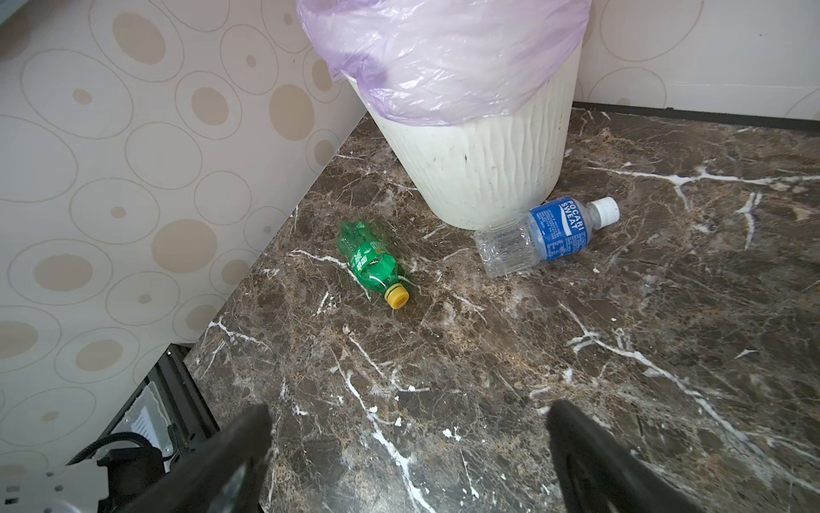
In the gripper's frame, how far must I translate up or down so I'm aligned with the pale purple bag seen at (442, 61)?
You'd move 11.0 centimetres up.
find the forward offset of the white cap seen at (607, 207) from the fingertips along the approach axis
About 25.0 centimetres along the axis.
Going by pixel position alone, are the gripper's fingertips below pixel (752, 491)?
No.
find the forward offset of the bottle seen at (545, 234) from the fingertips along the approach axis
About 23.9 centimetres along the axis.
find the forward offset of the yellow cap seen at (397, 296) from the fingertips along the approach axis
About 26.3 centimetres along the axis.
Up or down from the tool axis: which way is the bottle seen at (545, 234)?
In the gripper's own frame, the vertical direction toward the bottle seen at (545, 234) is down.
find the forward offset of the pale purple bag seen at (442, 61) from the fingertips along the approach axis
About 17.3 centimetres along the axis.
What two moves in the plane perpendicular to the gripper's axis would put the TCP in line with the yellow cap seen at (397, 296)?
Shift 1.3 centimetres to the left and 13.6 centimetres down.
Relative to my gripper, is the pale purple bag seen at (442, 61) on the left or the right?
Right.
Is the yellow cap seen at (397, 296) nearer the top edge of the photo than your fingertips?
Yes.
